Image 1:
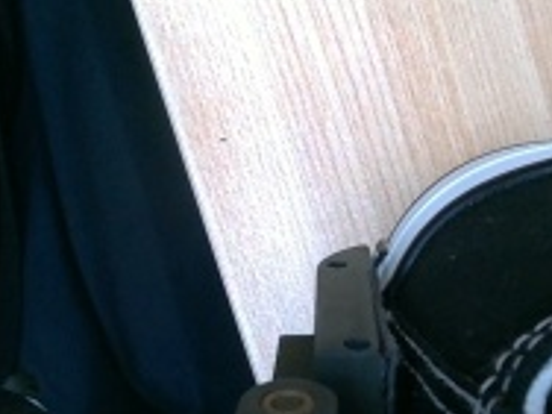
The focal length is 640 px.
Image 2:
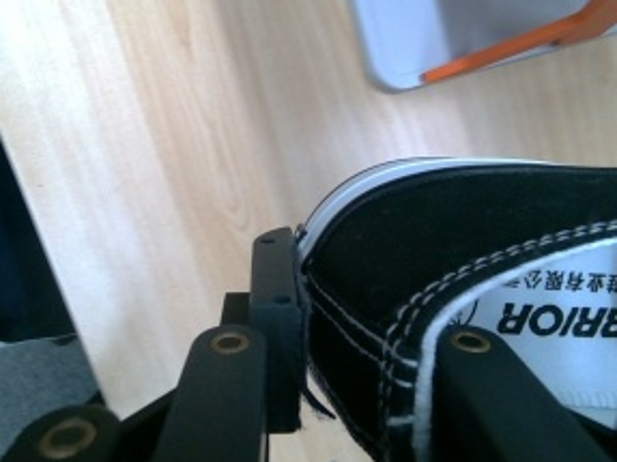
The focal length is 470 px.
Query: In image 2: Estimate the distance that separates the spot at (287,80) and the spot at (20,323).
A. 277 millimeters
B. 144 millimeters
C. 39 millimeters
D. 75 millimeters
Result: A
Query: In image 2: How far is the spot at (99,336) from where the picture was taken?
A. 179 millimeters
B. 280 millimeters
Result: B
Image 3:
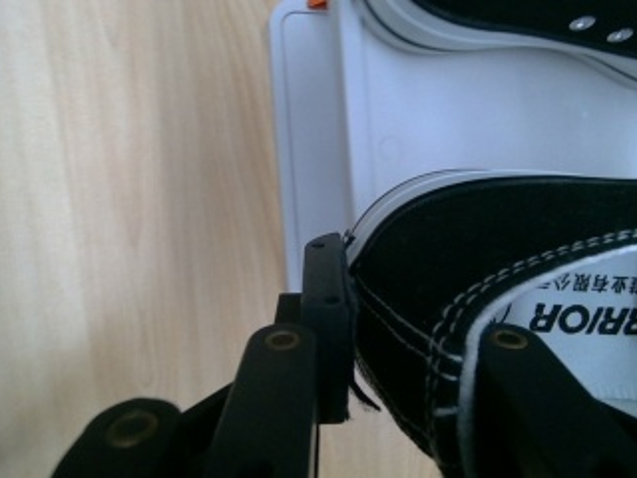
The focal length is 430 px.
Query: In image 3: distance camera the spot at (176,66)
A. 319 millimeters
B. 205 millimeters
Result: A
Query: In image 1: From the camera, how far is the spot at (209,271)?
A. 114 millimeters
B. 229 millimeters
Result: B
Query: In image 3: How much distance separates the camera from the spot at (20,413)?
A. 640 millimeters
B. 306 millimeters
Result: B
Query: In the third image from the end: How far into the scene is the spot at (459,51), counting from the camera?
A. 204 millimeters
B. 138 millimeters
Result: B
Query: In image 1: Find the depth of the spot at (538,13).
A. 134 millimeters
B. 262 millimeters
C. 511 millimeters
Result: A
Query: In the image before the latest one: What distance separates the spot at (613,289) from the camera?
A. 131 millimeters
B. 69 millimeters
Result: A
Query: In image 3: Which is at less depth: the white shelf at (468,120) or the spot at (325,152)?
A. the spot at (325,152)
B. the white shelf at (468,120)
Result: B
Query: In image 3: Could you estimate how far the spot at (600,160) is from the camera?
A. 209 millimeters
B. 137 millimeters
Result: A
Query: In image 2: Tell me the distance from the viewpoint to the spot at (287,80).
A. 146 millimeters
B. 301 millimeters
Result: B
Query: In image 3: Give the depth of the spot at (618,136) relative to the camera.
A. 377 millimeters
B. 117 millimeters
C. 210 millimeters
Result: C
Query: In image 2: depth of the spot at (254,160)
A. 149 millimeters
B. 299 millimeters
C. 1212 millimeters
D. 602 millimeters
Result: B
